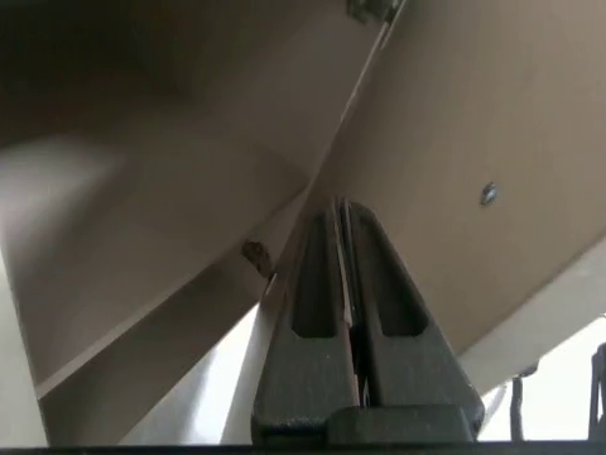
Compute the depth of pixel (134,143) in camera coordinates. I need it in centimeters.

About 50.5 centimeters.

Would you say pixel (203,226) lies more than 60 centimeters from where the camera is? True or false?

False.

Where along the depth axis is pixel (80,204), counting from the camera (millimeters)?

About 412 millimeters.

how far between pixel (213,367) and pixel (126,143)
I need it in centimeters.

About 44.4 centimeters.

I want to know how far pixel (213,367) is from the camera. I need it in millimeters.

About 756 millimeters.

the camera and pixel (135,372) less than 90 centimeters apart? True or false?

True.

